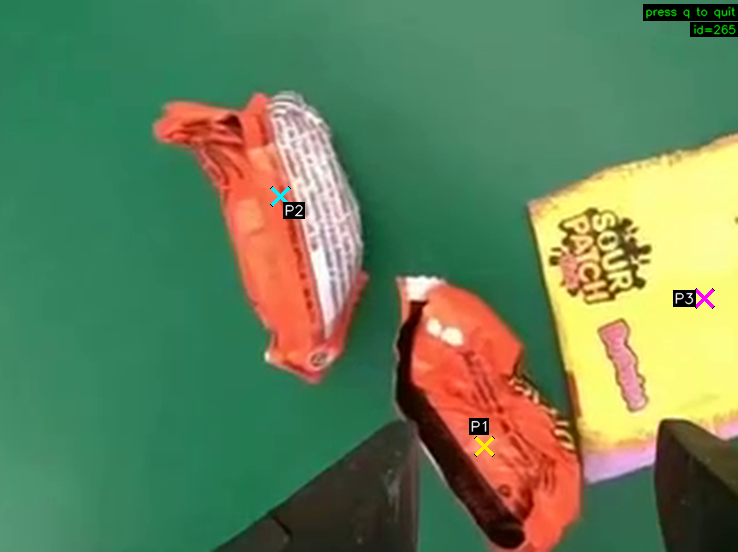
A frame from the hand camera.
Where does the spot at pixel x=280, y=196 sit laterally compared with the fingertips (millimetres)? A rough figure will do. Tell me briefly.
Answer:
For the spot at pixel x=280, y=196: 52 mm to the left.
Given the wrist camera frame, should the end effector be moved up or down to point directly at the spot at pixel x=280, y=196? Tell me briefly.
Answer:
Camera frame says up.
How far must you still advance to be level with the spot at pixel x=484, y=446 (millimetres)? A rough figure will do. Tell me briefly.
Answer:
Still 58 mm.
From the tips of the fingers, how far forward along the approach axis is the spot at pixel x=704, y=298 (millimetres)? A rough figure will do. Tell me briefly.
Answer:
The spot at pixel x=704, y=298 is 79 mm ahead.
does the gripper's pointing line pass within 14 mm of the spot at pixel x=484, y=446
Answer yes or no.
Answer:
No.
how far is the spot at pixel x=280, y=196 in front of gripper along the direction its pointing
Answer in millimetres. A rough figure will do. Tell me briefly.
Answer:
Roughly 64 mm ahead of the tips.
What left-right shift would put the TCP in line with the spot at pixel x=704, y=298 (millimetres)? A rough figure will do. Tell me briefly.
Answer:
Best guess: 48 mm to the right.
